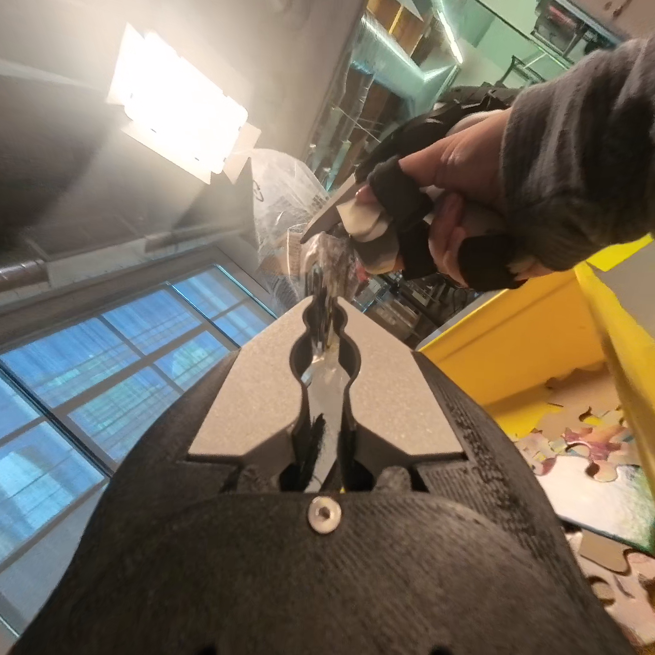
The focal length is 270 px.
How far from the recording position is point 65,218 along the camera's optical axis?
6.887 ft

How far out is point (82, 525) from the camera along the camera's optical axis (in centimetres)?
183.1

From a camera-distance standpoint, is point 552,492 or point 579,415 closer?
point 552,492

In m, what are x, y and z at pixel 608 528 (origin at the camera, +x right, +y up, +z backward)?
(0.159, -0.114, -0.155)

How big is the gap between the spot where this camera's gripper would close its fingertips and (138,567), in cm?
12.5

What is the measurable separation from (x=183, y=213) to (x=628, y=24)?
4.39 meters

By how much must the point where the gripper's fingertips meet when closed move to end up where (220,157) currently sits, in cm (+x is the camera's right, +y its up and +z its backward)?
(-33.9, 52.3, -71.8)

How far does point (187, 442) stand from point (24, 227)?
2.85 metres

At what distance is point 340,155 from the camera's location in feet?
13.99

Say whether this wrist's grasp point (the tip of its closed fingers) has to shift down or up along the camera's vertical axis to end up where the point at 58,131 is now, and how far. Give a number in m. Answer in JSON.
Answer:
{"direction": "up", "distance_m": 1.274}

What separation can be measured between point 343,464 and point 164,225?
3171mm

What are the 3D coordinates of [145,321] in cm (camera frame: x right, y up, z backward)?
(-190.7, 5.9, -288.0)

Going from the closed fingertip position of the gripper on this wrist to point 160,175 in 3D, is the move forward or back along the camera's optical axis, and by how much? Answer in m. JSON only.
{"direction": "forward", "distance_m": 2.411}

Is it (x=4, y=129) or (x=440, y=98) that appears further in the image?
(x=4, y=129)

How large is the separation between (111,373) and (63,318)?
2.143 ft

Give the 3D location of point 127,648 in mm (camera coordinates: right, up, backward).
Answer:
(-27, -43, -37)

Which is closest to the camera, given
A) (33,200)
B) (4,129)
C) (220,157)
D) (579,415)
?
(579,415)

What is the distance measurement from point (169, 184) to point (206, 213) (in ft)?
1.55

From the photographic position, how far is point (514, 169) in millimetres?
120

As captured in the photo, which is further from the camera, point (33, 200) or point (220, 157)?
point (33, 200)

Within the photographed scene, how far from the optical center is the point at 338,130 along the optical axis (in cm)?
390.4

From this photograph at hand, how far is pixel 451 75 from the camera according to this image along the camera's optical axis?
4096 millimetres

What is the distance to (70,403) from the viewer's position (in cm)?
219.2

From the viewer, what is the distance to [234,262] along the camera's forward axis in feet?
12.70

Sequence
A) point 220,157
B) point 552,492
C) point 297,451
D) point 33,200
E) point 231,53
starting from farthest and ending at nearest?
point 231,53 > point 33,200 > point 220,157 > point 552,492 > point 297,451

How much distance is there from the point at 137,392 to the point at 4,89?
2.12m

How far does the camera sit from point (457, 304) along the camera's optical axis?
3516mm
